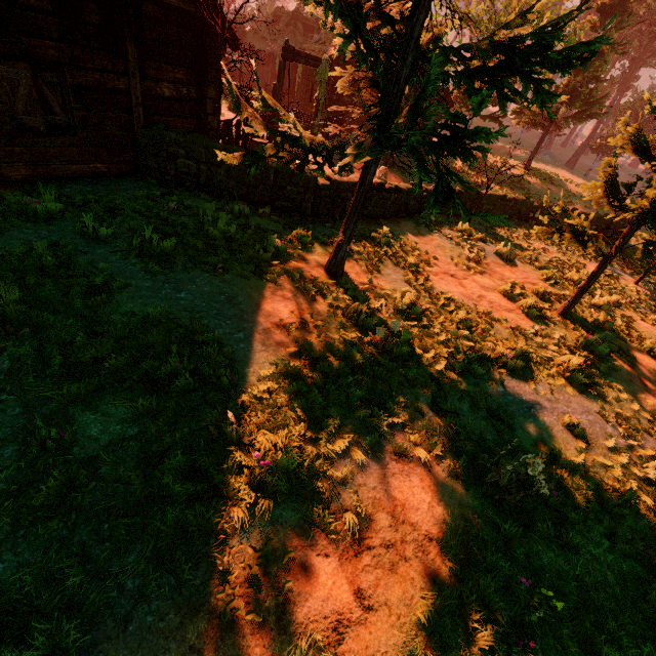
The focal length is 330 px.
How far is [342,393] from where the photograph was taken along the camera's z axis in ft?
15.2

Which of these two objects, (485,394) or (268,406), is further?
(485,394)

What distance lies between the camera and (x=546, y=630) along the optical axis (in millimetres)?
3377

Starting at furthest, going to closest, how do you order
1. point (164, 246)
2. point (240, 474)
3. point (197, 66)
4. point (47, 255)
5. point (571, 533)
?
point (197, 66) > point (164, 246) > point (47, 255) > point (571, 533) > point (240, 474)

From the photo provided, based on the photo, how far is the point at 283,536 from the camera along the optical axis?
10.6ft

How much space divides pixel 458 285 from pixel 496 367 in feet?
9.70

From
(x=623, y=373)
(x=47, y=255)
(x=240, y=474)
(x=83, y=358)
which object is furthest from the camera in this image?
(x=623, y=373)

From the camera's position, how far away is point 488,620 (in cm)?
329

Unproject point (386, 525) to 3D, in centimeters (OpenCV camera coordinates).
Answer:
(65, 218, 362)

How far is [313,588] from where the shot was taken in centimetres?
300

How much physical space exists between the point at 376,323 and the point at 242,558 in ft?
14.2

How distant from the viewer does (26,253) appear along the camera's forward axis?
518 centimetres

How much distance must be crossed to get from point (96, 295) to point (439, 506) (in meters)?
5.44

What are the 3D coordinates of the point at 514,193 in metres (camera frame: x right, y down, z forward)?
(12.52, -9.07, 22.08)

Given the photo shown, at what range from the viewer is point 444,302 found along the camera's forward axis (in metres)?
7.57

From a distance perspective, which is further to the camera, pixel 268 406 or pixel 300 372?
pixel 300 372

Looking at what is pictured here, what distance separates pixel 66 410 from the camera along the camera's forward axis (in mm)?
3453

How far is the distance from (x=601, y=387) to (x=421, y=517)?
5152 mm

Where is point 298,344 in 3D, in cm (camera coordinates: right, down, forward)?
(-47, 27, 529)

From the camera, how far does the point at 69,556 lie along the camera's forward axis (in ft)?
8.68

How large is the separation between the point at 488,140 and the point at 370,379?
351 cm

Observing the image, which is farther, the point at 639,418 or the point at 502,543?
the point at 639,418

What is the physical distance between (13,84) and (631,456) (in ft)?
42.6
